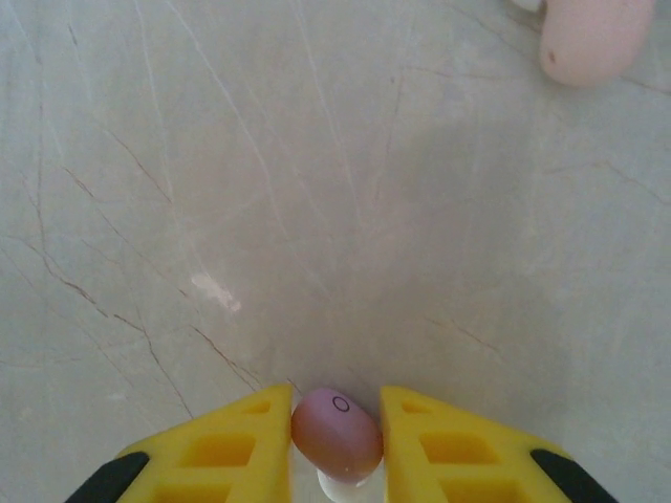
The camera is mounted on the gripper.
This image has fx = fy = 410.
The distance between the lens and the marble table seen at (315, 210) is 91 millimeters.
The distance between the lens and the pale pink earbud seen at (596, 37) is 63 millimeters.
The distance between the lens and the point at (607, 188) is 76 millimeters.
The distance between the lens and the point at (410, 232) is 87 millimeters.
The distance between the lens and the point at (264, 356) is 101 millimeters.
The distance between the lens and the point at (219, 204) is 97 millimeters.
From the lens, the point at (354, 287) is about 92 millimeters away.
